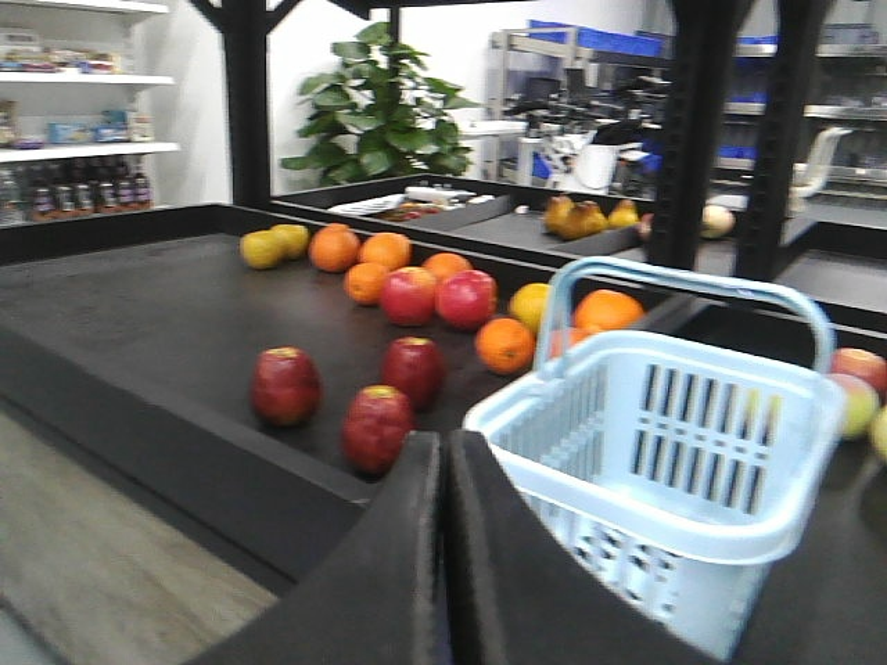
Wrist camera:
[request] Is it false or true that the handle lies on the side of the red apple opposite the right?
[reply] false
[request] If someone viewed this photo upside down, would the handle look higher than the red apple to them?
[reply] no
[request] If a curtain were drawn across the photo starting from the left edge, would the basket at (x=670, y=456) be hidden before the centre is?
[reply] no
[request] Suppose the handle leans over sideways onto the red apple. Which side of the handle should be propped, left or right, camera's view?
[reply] left
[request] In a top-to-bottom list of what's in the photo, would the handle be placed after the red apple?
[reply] no
